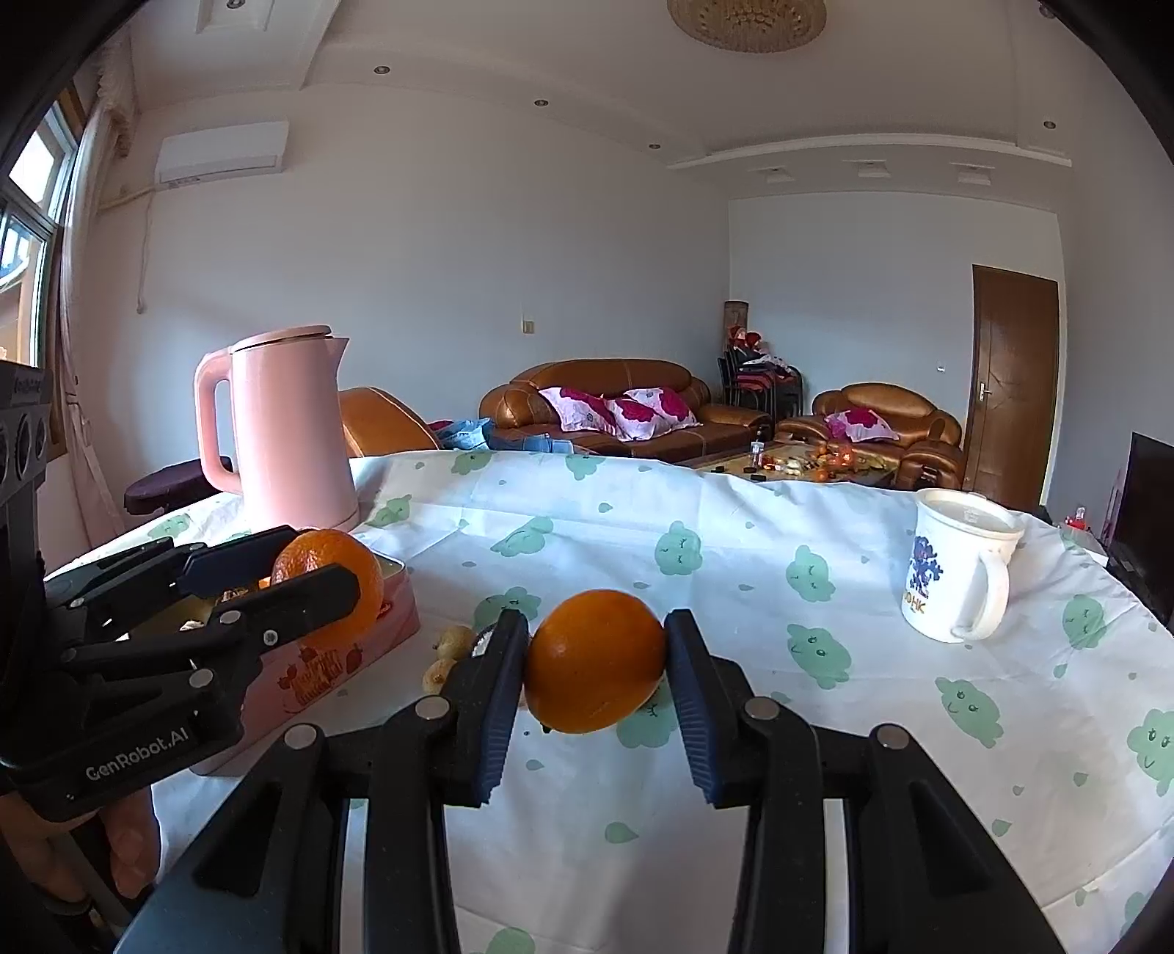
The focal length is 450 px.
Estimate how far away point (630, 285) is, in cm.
341.1
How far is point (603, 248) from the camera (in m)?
3.145
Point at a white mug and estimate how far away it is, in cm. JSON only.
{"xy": [963, 538], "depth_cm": 22.8}
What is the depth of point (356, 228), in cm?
196.1
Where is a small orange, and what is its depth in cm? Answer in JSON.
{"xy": [596, 654], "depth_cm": 10.3}
